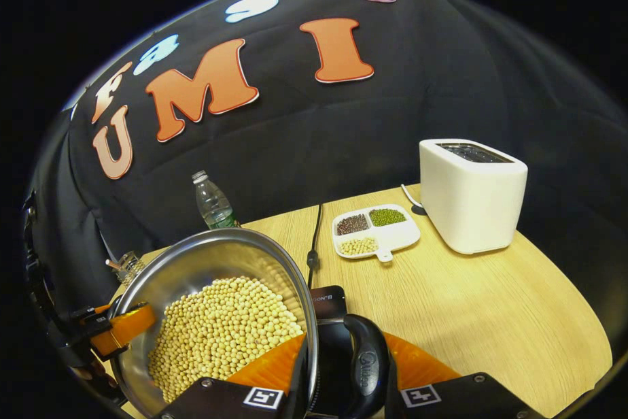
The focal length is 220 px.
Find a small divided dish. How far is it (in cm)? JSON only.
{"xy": [397, 235], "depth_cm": 35.8}
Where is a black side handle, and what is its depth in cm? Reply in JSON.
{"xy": [370, 360], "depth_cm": 9.8}
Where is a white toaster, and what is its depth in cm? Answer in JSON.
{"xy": [472, 177], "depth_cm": 21.2}
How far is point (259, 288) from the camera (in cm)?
21.0
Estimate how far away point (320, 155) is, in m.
0.564
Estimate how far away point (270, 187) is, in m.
0.617
